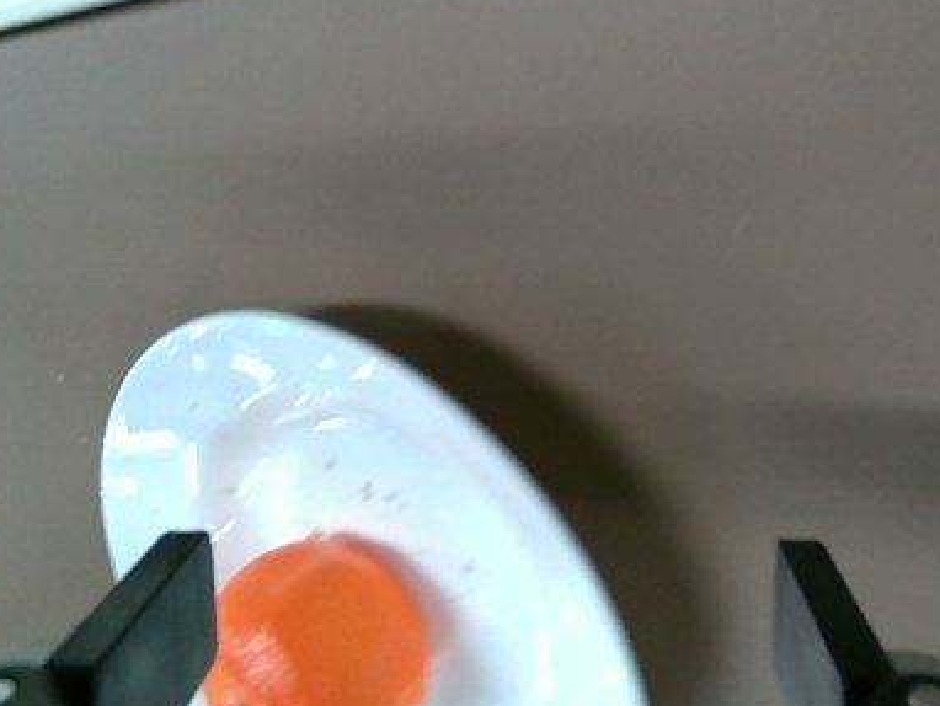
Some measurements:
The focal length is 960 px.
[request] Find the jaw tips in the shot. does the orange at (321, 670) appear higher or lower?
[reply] Lower.
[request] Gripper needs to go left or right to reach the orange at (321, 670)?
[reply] Left.
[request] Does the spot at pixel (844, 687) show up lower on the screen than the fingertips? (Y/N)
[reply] Y.
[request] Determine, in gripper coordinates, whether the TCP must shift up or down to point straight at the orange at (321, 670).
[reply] Down.
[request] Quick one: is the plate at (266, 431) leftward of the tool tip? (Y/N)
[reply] Y.
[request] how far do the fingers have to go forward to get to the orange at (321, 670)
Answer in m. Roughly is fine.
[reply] Roughly 0.11 metres.
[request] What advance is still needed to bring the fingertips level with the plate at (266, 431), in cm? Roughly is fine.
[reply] Roughly 17 centimetres.
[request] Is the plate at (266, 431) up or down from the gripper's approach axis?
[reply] Down.
